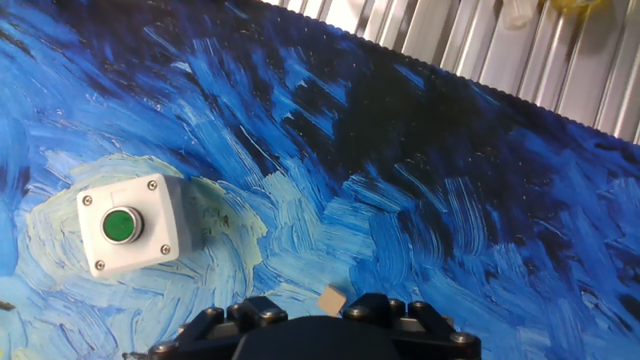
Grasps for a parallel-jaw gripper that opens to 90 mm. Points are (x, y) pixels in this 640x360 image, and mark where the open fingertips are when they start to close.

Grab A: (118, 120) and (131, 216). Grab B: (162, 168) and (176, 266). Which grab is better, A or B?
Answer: B

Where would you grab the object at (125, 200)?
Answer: [[124, 172], [155, 275]]

